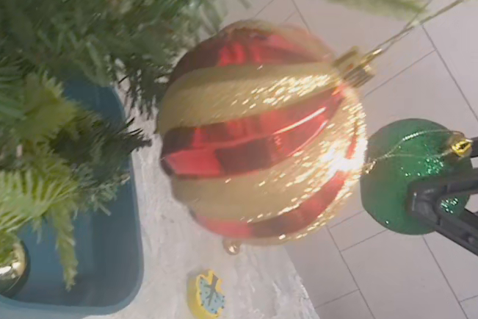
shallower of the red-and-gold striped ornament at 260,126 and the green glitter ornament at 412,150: the red-and-gold striped ornament
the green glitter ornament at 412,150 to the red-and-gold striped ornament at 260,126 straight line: 5 inches
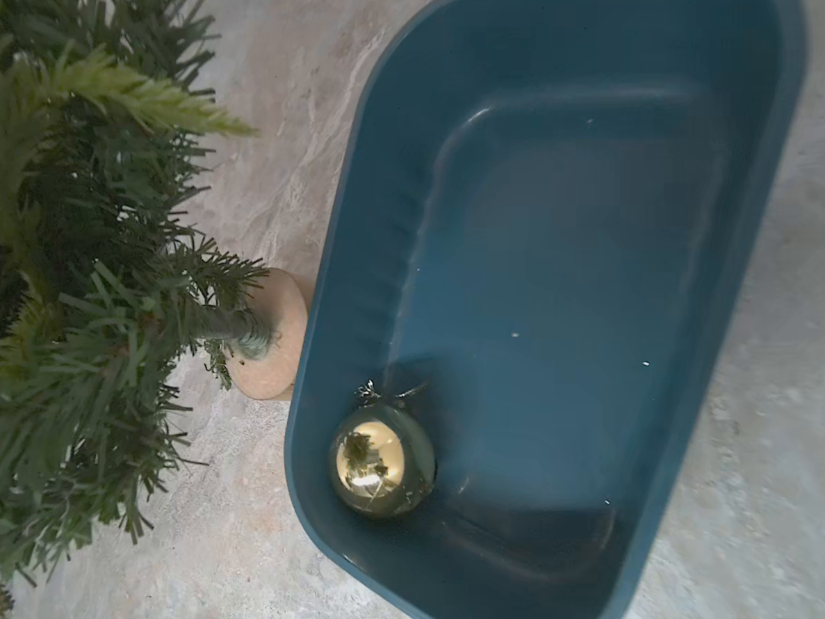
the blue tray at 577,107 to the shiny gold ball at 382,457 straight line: 7 inches
